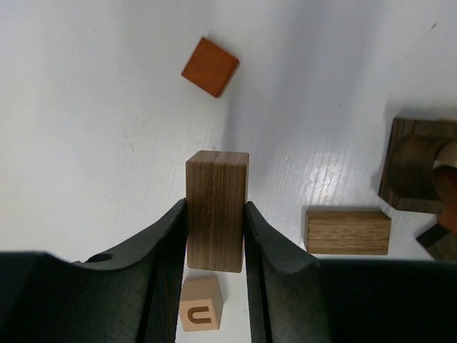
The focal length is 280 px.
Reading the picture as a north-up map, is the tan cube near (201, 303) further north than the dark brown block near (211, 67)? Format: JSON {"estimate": "no"}
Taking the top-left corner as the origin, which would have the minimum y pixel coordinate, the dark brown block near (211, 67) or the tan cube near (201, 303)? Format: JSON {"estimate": "the dark brown block"}
